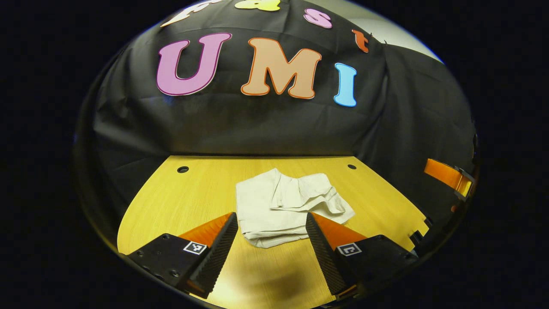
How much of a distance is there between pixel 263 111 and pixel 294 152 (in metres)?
0.283

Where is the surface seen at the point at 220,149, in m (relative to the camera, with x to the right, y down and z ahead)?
(-0.252, -0.036, 0.601)

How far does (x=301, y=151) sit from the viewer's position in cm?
68.7

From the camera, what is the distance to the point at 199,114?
1.543 feet

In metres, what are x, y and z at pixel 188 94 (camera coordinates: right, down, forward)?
(-0.323, -0.265, 0.395)

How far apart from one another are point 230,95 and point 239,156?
327mm

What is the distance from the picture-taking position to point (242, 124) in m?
0.548

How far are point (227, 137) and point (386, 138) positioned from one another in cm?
79.7

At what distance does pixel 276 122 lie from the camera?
570mm

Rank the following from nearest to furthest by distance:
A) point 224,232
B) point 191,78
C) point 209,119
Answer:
1. point 224,232
2. point 191,78
3. point 209,119

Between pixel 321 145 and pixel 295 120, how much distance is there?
212mm

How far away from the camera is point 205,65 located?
1.107ft

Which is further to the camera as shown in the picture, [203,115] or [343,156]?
[343,156]

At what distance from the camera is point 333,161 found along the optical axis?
26.76 inches

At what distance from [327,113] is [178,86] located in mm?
650

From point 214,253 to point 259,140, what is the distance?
0.568m

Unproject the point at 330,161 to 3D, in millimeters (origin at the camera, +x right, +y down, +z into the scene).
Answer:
(295, 28, 681)

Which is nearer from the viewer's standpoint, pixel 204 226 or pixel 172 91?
pixel 204 226

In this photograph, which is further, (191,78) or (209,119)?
(209,119)

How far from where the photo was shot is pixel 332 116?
589 millimetres

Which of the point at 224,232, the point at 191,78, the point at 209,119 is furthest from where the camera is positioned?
the point at 209,119

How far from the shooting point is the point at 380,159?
599mm

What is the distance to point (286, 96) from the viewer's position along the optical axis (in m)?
0.499
